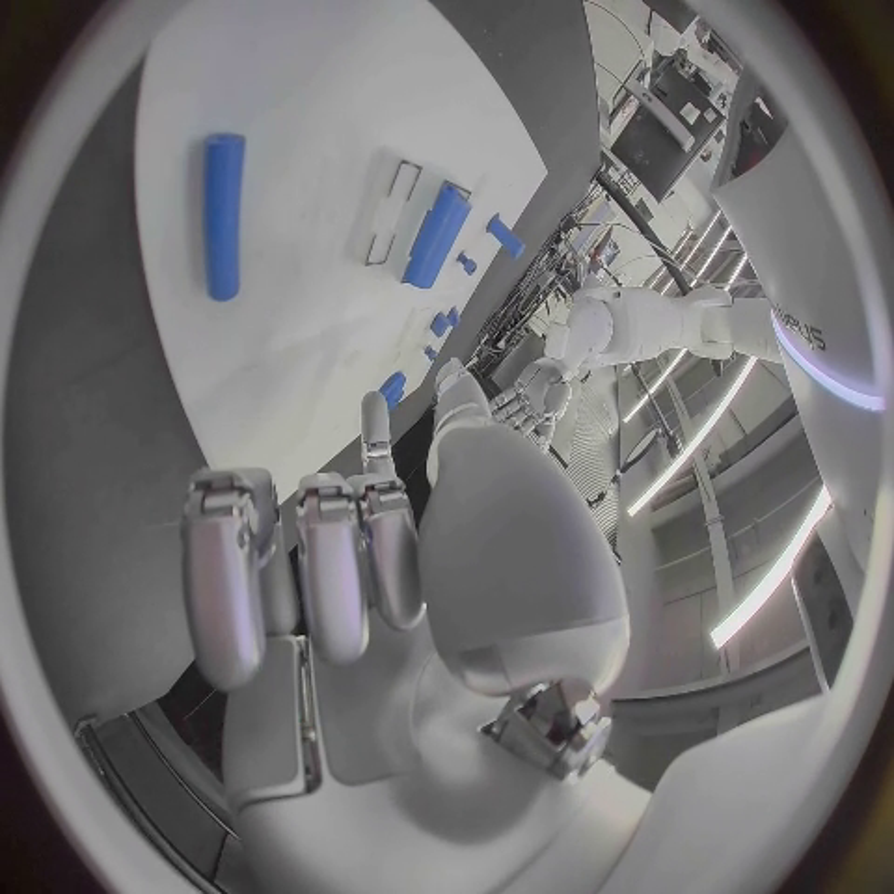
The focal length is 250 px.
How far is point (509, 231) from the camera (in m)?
0.219
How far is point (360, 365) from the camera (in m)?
0.249
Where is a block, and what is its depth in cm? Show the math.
Position in the image: (440, 231)
Edges: (412, 284), (459, 189)
Size in pixels = √((459 − 412)² + (284 − 189)²) = 106 px
Actual size ≈ 6.4 cm
Distance from the camera = focal length × actual size / size in pixels = 250 × 6.4 / 106 = 15.1 cm
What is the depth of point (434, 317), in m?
0.316
